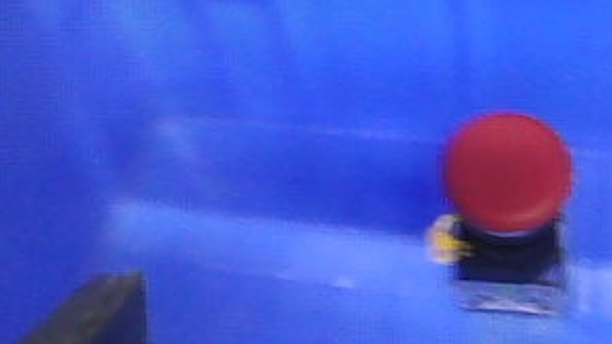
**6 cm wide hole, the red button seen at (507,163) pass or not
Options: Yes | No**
Yes

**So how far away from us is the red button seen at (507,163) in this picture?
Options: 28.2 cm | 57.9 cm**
28.2 cm

